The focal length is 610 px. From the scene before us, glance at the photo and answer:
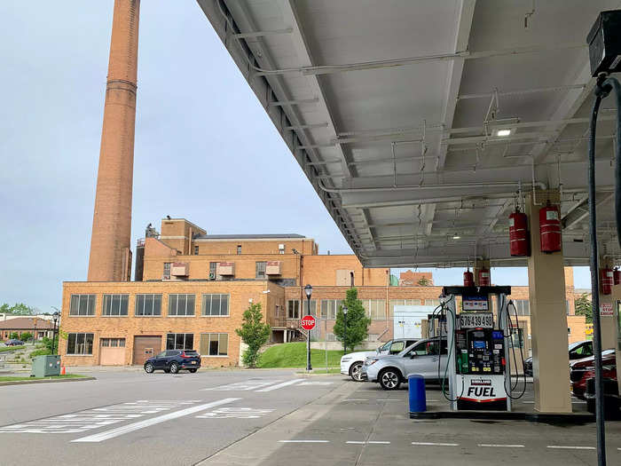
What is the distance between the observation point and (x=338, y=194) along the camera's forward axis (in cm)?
1812

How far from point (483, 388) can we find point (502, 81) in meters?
7.58

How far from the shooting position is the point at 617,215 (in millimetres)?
2746

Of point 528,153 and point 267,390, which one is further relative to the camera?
point 267,390

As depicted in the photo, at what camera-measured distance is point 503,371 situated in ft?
48.3

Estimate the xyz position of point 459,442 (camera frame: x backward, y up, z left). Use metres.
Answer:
(-10.91, -3.76, -2.68)

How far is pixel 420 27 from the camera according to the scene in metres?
8.70

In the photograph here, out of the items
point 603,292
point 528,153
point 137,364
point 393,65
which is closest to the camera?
point 393,65

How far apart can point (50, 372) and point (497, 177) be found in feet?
87.9

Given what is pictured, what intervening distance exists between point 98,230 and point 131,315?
9.82m

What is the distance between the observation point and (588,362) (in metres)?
20.4

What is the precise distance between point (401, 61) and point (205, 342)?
53455 millimetres

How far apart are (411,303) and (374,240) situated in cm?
4616

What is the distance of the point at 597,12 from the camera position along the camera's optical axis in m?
8.42

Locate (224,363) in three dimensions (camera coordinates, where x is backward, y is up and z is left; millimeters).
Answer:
(-58781, -12621, 8285)

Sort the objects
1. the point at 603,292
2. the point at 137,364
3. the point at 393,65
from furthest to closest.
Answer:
the point at 137,364 > the point at 603,292 > the point at 393,65

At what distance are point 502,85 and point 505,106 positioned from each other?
117cm

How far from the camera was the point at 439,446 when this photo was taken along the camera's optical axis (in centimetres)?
1052

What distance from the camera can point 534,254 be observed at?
46.5 ft

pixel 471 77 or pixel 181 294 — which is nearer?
pixel 471 77

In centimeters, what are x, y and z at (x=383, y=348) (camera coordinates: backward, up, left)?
(-2750, -522, -331)

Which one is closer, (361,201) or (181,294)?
(361,201)

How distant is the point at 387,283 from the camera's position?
75.1 metres
